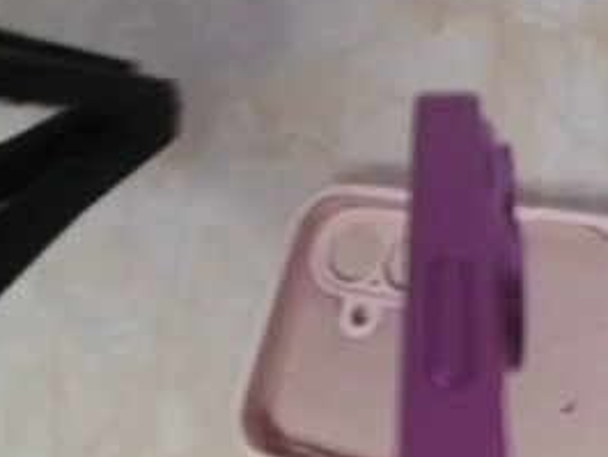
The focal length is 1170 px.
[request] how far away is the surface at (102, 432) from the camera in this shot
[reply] Approximately 0.333 m
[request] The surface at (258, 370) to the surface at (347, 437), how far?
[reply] Approximately 0.034 m
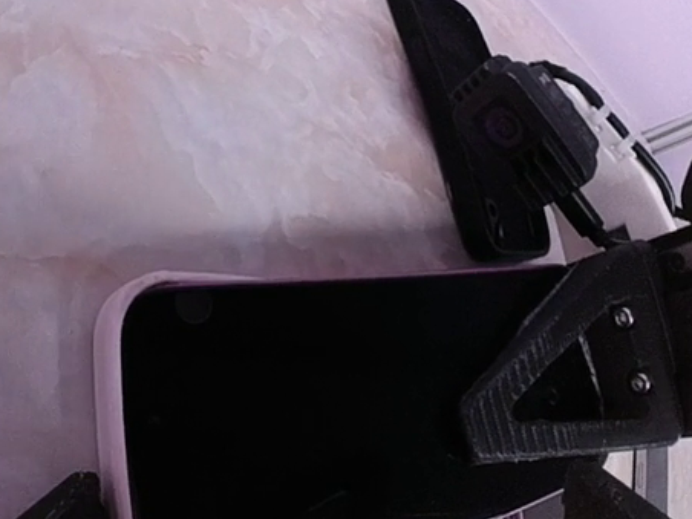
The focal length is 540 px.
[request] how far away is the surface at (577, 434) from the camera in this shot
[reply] Approximately 0.140 m
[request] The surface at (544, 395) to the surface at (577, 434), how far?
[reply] Approximately 0.016 m
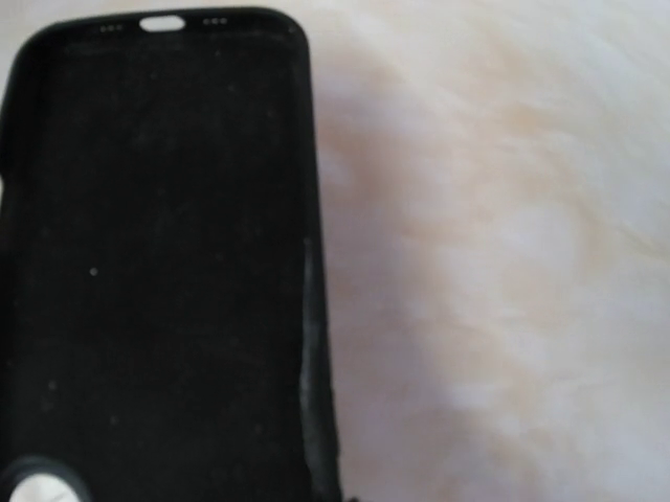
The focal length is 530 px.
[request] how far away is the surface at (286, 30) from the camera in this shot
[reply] Approximately 0.131 m
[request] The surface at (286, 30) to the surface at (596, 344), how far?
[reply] Approximately 0.121 m
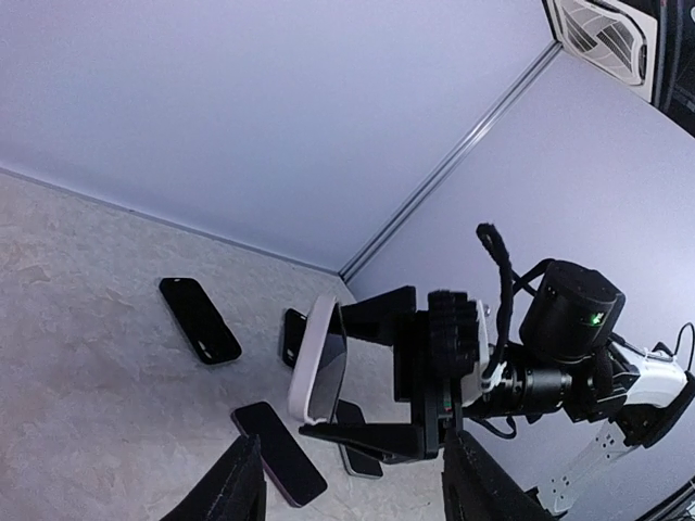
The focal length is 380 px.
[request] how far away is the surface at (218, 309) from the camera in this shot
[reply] Approximately 0.582 m
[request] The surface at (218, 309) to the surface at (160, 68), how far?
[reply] Approximately 0.391 m
